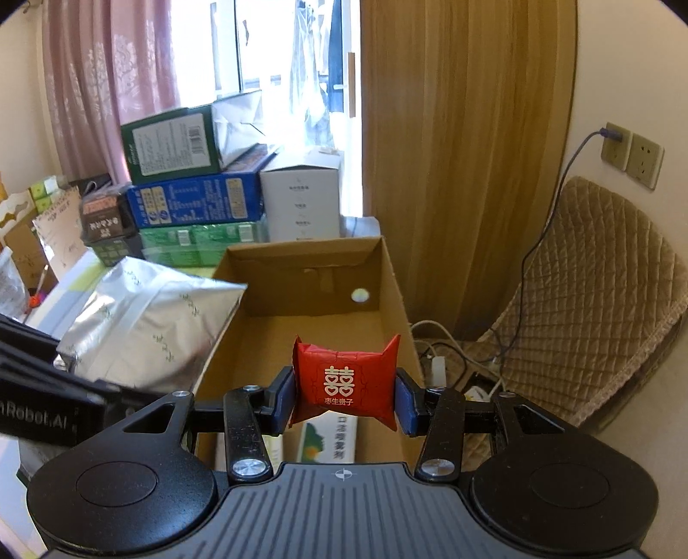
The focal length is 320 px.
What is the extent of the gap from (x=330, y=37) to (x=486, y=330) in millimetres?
1901

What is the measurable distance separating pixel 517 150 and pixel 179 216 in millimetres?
729

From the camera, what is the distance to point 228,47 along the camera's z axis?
1.18 meters

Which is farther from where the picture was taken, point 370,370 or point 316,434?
point 316,434

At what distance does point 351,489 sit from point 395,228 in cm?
73.5

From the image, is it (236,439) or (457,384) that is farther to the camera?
(457,384)

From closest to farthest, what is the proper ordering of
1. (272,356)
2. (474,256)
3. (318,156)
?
(272,356), (318,156), (474,256)

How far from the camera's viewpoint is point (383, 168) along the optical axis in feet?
2.14

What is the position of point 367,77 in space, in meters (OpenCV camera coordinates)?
(0.046, -0.433, 0.524)

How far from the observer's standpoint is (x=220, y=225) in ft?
1.74

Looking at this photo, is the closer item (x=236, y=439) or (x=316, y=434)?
(x=236, y=439)

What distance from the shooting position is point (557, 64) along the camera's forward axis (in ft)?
1.48

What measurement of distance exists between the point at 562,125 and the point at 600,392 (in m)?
0.59

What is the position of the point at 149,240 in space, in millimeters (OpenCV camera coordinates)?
(-387, -114, 553)

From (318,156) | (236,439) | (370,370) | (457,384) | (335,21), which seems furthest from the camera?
(335,21)

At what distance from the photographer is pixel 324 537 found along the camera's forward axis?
0.130 ft

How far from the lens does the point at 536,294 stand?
65.9cm

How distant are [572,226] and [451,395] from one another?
0.65m

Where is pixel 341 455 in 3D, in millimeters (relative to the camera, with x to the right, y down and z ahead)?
(-2, 152, 285)

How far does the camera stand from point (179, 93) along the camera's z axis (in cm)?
114.0

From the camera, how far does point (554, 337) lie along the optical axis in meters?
0.58

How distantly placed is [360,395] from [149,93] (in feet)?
5.68

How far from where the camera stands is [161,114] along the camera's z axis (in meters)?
0.40
